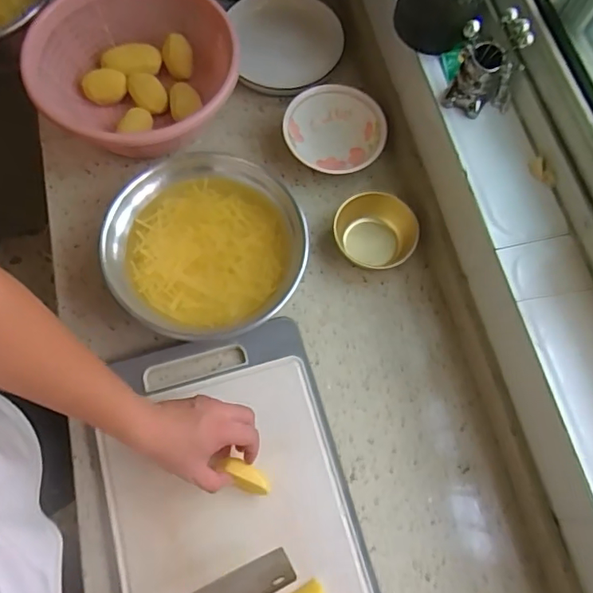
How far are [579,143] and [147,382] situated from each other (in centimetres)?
59.2

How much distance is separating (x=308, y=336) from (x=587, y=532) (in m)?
0.38

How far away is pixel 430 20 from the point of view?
25.42 inches

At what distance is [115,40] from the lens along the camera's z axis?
0.79 meters

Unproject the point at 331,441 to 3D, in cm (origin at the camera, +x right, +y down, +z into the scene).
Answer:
(4.5, 18.5, 65.5)

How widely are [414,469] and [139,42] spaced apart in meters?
0.74

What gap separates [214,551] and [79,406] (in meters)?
0.26

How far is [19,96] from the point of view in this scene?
0.84 meters

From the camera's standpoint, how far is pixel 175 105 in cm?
79.4

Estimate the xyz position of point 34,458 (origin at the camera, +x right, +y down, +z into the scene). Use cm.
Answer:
(-29.4, 18.2, 57.7)

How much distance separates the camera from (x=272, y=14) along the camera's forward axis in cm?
87.8

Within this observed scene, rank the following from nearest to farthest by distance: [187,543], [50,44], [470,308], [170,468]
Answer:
[170,468], [187,543], [470,308], [50,44]

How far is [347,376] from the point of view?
2.238 feet

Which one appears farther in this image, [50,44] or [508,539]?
[50,44]

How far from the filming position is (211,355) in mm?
680

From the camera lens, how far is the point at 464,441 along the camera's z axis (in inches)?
25.82

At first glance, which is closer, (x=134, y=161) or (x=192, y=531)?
(x=192, y=531)

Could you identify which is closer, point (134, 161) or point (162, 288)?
point (162, 288)

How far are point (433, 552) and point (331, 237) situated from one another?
0.43m

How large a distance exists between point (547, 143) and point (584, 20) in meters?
0.14

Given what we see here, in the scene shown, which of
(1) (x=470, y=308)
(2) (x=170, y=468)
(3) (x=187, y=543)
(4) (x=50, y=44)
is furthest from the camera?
(4) (x=50, y=44)

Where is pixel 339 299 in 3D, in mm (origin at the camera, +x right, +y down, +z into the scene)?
(61, 4, 720)

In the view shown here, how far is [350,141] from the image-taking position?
794 millimetres
